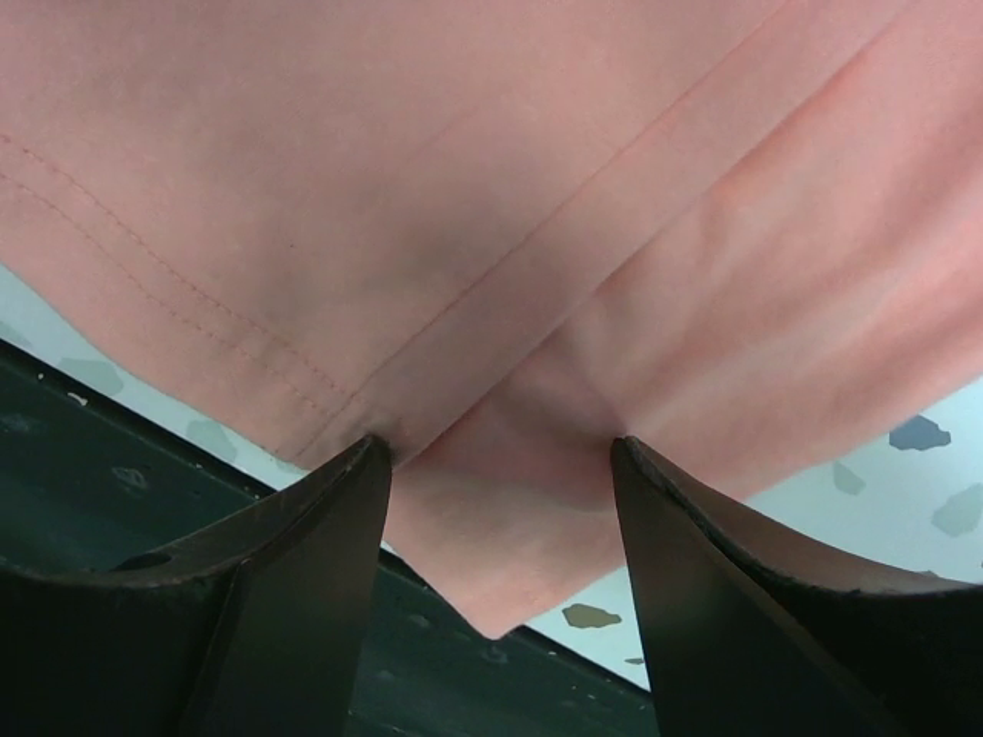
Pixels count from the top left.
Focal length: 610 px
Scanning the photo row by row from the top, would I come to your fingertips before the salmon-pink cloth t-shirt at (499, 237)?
no
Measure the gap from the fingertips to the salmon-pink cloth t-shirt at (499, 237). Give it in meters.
approx. 0.053 m
